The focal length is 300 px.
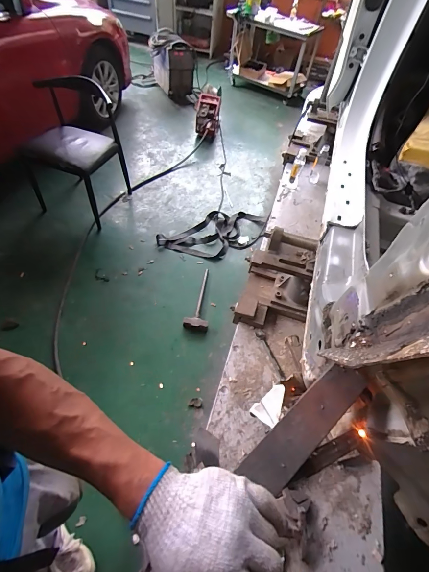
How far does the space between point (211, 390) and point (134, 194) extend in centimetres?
174.8

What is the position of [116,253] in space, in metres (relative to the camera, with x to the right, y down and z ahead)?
(-0.670, -0.219, 2.024)

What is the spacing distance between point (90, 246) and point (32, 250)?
1.208 feet

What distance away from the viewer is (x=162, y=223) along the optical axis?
7.388 ft

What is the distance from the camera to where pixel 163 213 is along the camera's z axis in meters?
2.337

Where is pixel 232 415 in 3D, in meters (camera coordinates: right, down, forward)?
(0.054, 0.392, 0.900)

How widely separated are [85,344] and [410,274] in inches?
64.14

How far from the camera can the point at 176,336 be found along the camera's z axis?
64.22 inches

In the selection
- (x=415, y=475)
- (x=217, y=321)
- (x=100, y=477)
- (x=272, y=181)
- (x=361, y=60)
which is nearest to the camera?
(x=100, y=477)

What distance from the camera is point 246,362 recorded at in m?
1.002

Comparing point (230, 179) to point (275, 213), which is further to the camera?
point (230, 179)

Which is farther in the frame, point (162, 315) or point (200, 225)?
point (200, 225)

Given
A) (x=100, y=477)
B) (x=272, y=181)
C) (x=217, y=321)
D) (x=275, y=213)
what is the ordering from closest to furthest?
(x=100, y=477) → (x=275, y=213) → (x=217, y=321) → (x=272, y=181)

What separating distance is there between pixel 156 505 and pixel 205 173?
279.8 cm

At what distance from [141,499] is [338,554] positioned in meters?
0.741

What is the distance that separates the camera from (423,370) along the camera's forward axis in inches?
11.64

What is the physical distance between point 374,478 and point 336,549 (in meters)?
0.210

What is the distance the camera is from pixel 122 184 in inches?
104.43

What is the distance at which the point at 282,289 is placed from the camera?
1.133m

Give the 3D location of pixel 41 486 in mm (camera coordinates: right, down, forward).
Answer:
(-357, 413, 612)

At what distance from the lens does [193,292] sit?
183.3cm

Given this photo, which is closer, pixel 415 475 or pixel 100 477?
pixel 100 477

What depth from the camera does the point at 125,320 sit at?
169.7 cm
